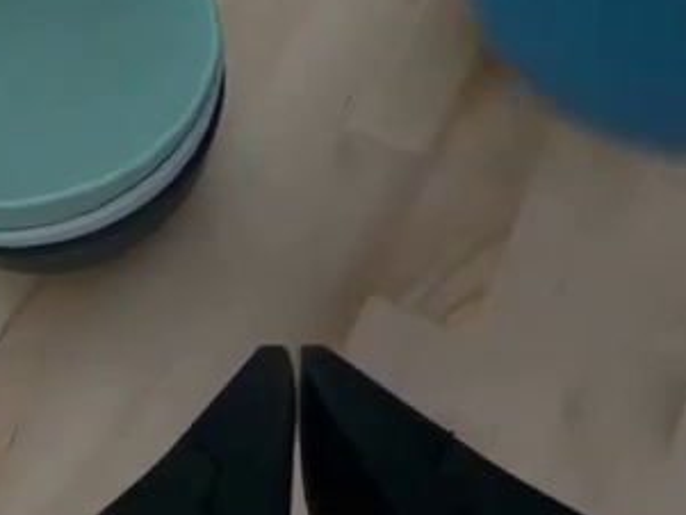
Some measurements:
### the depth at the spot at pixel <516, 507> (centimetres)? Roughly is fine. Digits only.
6

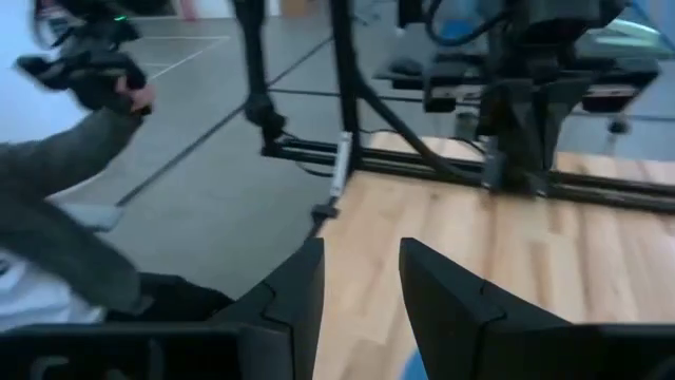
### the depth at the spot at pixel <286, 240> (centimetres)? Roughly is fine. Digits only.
179

